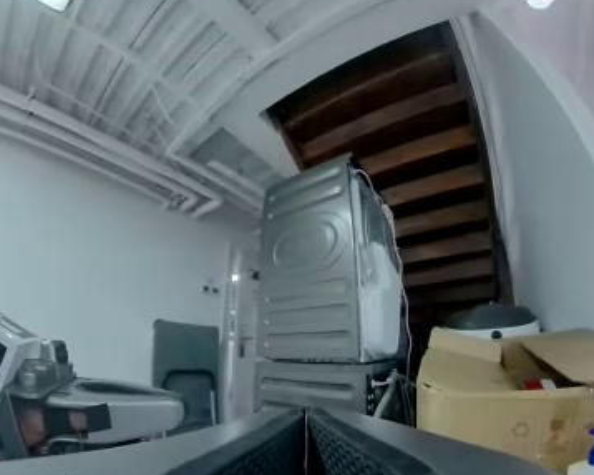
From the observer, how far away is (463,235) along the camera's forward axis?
5.754 ft

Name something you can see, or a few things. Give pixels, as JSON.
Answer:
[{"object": "open cardboard box", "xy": [556, 399]}]

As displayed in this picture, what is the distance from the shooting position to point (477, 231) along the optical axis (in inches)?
66.79

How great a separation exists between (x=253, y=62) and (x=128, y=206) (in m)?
1.627

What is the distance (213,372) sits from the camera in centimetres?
205.0

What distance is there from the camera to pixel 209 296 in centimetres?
246.9

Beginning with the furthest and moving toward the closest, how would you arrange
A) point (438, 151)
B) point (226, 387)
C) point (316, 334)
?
point (226, 387) → point (438, 151) → point (316, 334)

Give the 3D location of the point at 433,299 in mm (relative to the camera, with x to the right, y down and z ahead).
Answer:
(1268, 548, 2066)

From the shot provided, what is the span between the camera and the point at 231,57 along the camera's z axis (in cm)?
145.2

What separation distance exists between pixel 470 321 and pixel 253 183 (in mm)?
1888

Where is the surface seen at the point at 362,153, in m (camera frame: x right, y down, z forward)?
(0.458, -0.608, 1.751)

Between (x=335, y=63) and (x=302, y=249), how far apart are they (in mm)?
1070

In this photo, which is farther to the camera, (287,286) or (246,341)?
(246,341)

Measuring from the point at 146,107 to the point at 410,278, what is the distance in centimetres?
260.3

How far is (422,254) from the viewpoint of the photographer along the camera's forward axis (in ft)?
6.268

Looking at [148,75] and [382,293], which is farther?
[148,75]

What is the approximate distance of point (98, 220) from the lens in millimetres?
1855

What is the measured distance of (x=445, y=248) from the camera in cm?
181.0
